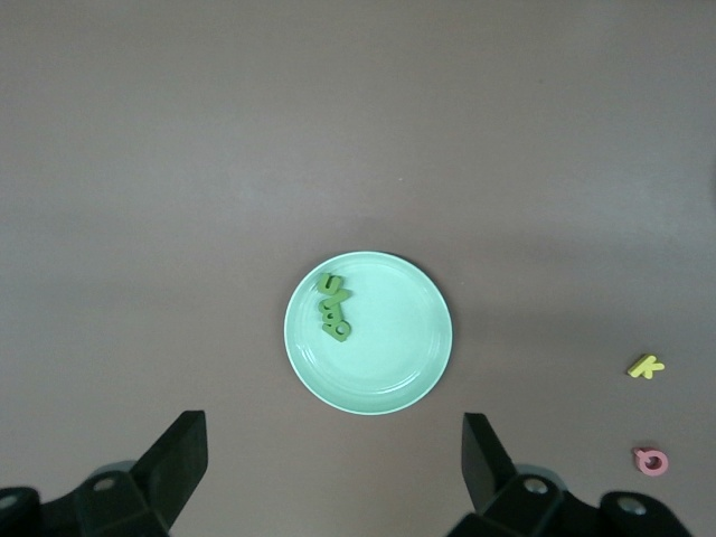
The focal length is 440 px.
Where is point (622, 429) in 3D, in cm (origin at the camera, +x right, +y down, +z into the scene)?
(31.7, 18.9, 52.2)

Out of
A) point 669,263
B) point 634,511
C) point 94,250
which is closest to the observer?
point 634,511

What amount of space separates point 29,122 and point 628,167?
2.414 ft

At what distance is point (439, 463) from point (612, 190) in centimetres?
39.1

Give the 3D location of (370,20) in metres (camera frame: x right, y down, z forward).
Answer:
(0.011, -0.290, 0.494)

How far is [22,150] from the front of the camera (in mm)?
560

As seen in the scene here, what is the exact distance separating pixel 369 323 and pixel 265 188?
0.210 meters

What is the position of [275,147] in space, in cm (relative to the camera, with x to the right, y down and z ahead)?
(-10.4, -15.3, 52.4)

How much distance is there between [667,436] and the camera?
20.38 inches

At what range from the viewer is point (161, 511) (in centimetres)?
12.0

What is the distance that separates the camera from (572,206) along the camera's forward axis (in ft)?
1.627

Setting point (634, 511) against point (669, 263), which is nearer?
point (634, 511)

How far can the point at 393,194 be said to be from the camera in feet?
1.694

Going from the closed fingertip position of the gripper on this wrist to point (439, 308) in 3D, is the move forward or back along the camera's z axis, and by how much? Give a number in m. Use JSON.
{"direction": "forward", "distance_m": 0.344}

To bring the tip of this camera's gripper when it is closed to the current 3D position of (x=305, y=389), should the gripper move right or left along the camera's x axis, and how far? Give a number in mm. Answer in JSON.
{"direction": "left", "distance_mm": 62}

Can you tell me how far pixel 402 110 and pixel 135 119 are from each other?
332mm

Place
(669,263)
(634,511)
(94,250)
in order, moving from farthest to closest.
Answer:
1. (94,250)
2. (669,263)
3. (634,511)

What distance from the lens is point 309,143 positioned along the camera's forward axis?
0.520 meters

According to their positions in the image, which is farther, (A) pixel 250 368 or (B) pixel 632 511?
(A) pixel 250 368

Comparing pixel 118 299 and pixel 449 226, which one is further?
pixel 118 299

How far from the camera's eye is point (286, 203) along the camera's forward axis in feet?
1.745

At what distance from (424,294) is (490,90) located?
246 mm

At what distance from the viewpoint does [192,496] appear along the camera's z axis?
598 millimetres

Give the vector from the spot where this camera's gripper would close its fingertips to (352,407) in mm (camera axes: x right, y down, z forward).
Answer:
(0, 103, 368)

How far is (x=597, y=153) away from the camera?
0.486m

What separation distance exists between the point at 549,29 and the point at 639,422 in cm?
47.0

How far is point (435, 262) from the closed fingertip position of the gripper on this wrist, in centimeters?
37.8
